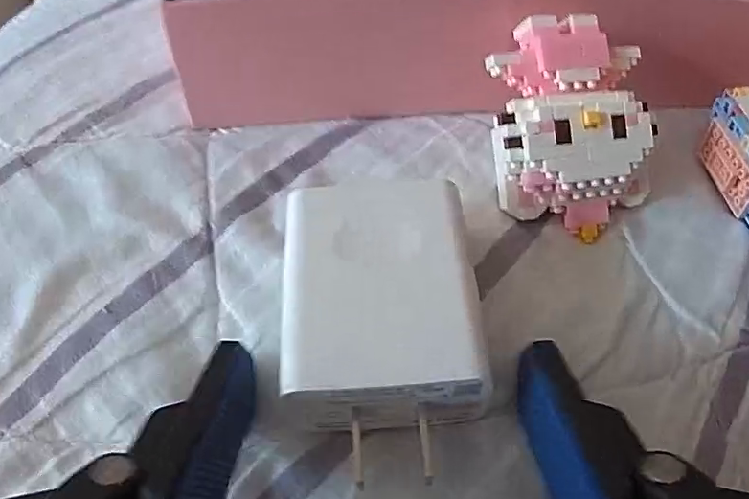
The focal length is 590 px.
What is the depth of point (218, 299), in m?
0.133
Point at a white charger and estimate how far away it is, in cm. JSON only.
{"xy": [376, 291], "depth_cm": 11.2}
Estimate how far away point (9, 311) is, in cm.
12.7
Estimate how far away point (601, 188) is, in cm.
14.4
